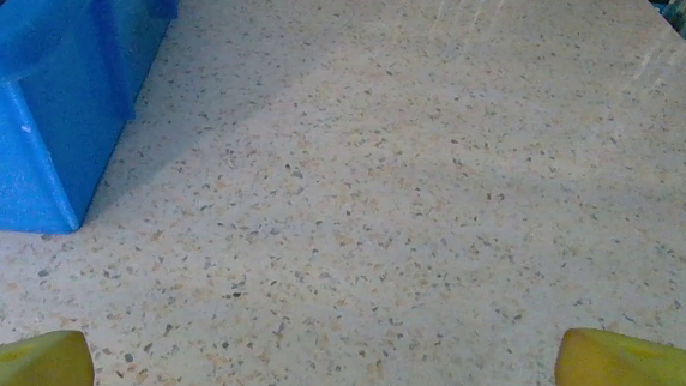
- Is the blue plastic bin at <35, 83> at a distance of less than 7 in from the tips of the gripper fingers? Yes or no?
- yes
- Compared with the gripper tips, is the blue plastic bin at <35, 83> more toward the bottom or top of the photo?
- top
